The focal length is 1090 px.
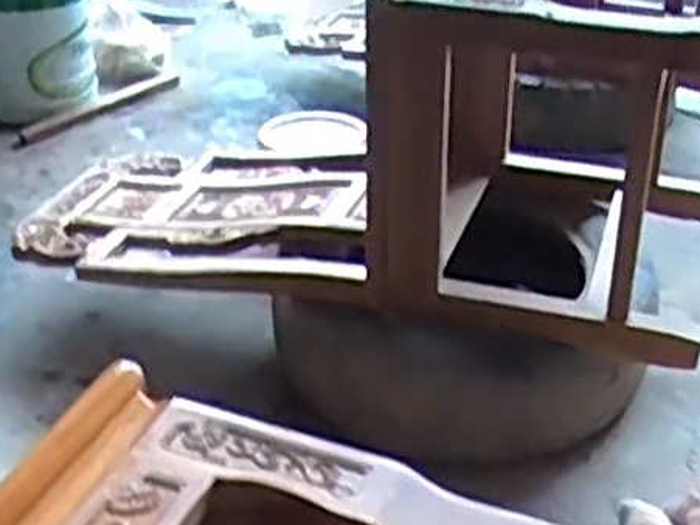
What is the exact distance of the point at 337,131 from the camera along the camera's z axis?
1717 millimetres

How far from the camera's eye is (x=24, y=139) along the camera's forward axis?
6.761ft

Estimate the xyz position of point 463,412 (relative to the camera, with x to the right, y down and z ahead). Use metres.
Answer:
(0.139, 0.183, 1.324)

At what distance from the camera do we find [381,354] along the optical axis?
135.5 centimetres

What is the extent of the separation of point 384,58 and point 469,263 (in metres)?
0.609

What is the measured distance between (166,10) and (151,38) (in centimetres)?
28.0

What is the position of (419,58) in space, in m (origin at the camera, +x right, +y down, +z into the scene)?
(0.076, -0.222, 1.179)

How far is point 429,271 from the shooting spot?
4.339 ft

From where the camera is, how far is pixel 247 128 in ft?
7.054

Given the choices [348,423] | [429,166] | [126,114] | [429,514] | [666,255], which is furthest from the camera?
[126,114]

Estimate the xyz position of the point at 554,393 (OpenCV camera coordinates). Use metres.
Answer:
(0.249, 0.160, 1.310)

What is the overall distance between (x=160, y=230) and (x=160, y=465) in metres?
0.981

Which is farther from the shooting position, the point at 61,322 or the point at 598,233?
the point at 61,322

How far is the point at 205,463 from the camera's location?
0.586m

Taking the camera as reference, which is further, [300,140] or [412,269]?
[300,140]

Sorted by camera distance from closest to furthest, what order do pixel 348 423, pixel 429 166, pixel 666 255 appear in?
pixel 429 166, pixel 348 423, pixel 666 255

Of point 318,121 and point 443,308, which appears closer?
point 443,308

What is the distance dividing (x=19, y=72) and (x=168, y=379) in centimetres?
80.1

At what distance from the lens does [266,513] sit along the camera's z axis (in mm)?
584

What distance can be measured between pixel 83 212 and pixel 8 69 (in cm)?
62.6

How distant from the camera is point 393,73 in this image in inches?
47.20

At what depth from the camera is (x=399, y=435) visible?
140.3 centimetres

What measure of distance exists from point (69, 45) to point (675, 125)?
1219mm
